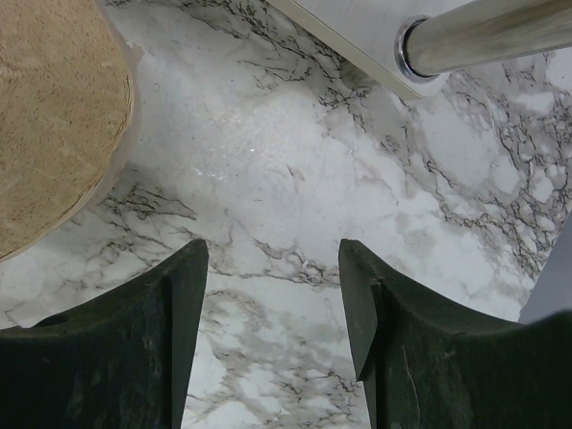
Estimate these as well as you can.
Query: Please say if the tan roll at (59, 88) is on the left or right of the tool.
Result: left
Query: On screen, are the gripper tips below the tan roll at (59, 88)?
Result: yes
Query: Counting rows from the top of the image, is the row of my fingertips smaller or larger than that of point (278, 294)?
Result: smaller
